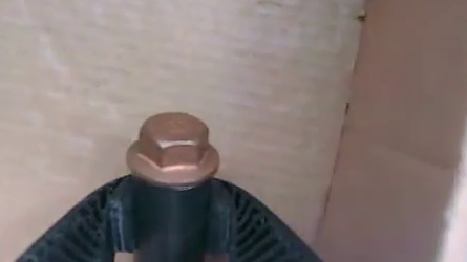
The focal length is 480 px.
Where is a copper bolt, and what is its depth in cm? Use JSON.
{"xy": [173, 155], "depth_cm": 10.7}
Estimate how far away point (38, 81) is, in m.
0.143
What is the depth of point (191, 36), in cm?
14.1
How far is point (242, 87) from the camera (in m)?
0.140
